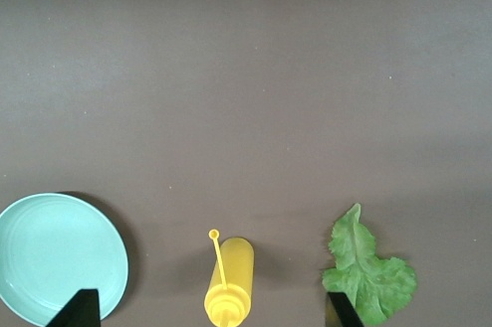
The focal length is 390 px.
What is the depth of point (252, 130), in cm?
50.1
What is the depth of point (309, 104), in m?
0.491
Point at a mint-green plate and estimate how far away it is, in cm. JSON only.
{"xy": [54, 247], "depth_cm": 53.8}
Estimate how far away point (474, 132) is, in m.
0.485
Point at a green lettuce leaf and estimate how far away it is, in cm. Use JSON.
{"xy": [379, 285], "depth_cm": 51.5}
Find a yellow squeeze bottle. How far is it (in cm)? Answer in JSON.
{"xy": [229, 297], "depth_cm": 38.4}
